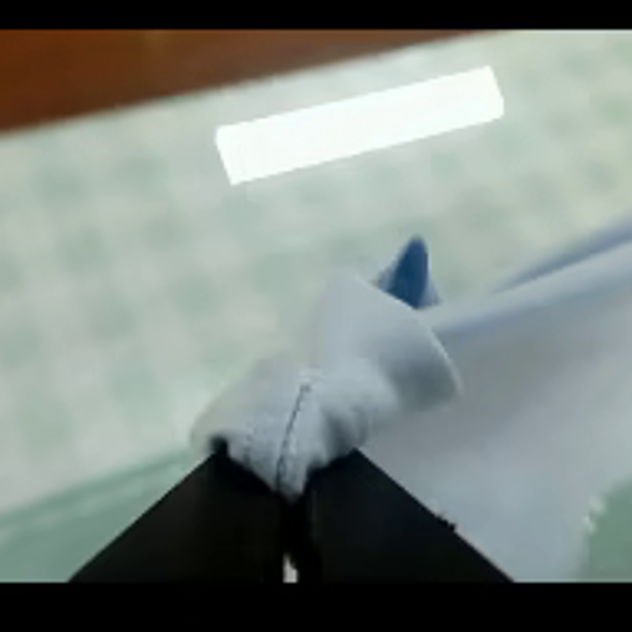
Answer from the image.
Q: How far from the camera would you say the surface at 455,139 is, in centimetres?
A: 84.4 centimetres.
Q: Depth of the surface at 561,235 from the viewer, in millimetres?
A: 803 millimetres.
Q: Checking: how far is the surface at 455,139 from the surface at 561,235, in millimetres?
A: 150 millimetres.
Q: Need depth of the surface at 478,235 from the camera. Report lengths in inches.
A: 31.0 inches.
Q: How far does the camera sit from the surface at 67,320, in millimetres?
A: 667 millimetres.
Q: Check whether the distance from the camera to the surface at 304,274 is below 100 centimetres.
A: Yes.
